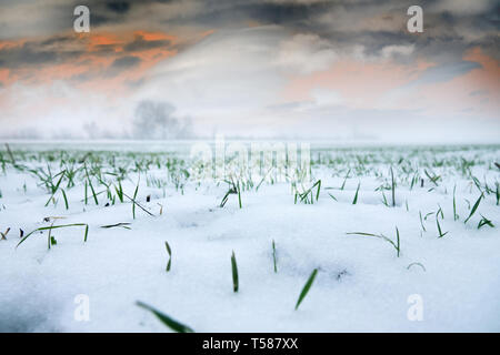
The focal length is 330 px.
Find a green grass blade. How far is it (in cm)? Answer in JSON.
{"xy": [166, 318], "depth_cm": 26.5}
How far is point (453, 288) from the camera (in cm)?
32.4
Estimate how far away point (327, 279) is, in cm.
35.2
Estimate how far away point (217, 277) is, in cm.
34.3
